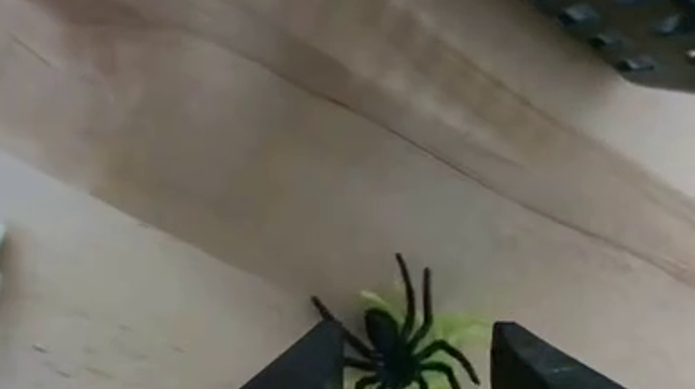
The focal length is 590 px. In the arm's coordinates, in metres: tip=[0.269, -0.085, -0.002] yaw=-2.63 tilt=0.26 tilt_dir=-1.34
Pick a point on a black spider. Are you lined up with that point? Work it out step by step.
Black spider: pixel (399, 368)
Where the gripper would land: (424, 342)
Error right in the image ≈ -0.005 m
Error up in the image ≈ -0.005 m
Image right, in the arm's axes = (cos(yaw), sin(yaw)) = (cos(-2.63), sin(-2.63)) = (-0.872, -0.490)
Image up, in the arm's axes = (-sin(yaw), cos(yaw)) = (0.490, -0.872)
Move = error right × image right + error up × image up = -0.005 × (-0.872, -0.490) + (-0.005) × (0.490, -0.872) = (0.002, 0.007) m
Target = tip + move = (0.269, -0.085) + (0.002, 0.007) = (0.271, -0.078) m
Length of the move = √(0.002² + 0.007²) = 0.007 m
Lined up (within 0.02 m)? 0.007 < 0.02, so yes
